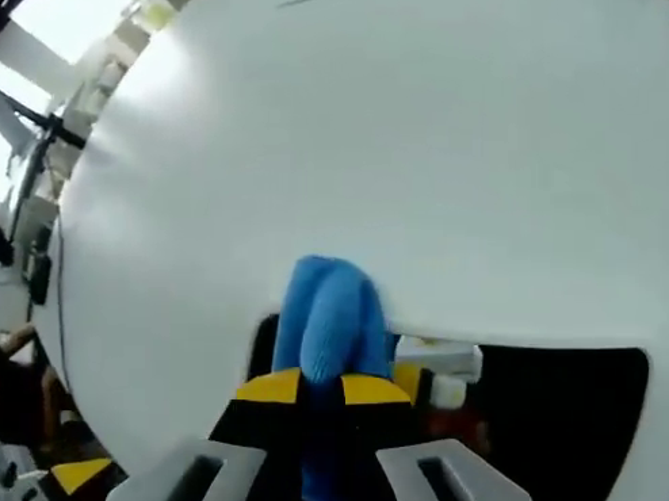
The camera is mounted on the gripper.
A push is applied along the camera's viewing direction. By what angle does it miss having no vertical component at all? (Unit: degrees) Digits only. 66
